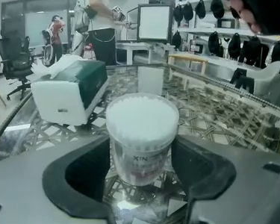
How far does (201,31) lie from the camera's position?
3.591 feet

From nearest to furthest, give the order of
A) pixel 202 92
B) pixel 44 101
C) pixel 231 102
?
pixel 44 101, pixel 231 102, pixel 202 92

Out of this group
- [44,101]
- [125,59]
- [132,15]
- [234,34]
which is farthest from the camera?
[125,59]

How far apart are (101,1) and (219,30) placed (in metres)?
1.349

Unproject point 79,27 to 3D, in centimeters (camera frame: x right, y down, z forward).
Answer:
(-64.6, -84.0, 86.4)

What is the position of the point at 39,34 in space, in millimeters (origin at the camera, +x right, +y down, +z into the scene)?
(-3619, -2446, 2534)

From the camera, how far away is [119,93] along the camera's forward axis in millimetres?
317

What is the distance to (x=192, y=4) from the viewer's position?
101.3 cm

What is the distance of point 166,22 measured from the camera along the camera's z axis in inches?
38.52

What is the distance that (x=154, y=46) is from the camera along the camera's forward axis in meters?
1.272

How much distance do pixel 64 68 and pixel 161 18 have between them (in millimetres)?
1306

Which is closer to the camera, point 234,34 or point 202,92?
point 202,92

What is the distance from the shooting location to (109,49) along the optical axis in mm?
1080

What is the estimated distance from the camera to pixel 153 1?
11.777 feet

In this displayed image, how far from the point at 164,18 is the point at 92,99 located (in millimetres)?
1313

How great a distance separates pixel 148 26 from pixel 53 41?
2.650 metres

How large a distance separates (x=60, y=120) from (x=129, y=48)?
1.228 metres

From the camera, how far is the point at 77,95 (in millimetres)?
147

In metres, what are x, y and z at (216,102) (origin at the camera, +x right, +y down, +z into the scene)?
(0.217, -0.017, 0.290)

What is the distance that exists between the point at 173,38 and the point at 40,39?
444.1 cm

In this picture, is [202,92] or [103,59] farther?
[103,59]

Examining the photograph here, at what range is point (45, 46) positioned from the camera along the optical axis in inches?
83.59

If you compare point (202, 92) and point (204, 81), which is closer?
point (202, 92)
